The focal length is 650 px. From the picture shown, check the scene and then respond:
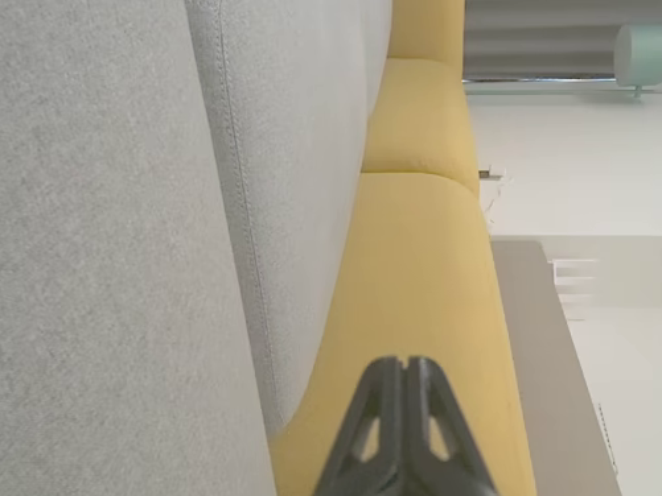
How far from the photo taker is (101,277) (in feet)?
0.85

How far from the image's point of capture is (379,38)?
7.160 ft

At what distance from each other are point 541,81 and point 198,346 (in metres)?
3.75

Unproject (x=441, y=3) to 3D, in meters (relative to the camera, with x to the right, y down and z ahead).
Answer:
(0.474, -1.032, 2.817)

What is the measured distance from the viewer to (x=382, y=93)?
235.4cm

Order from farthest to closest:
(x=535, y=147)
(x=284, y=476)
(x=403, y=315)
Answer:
(x=535, y=147) > (x=403, y=315) > (x=284, y=476)

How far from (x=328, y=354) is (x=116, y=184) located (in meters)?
0.80

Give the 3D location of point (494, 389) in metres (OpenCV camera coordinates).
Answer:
(0.258, 0.224, 0.987)

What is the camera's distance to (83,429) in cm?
24.1

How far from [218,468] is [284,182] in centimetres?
38.5

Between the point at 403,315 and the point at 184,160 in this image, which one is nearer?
the point at 184,160

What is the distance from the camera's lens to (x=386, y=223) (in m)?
1.49

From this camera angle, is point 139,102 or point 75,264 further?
point 139,102

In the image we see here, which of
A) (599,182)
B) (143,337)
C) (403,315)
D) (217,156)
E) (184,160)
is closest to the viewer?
(143,337)

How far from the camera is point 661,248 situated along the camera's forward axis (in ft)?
6.66

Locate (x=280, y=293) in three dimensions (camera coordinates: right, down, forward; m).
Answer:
(-0.055, 0.052, 0.732)

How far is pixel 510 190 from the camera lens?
2.39 metres

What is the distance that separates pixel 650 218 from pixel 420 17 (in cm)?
132.6

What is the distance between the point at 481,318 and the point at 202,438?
870 millimetres

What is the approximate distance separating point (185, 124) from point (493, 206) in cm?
201.2

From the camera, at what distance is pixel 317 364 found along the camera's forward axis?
1021 millimetres

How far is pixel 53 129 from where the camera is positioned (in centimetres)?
23.5

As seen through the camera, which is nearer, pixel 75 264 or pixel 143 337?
pixel 75 264
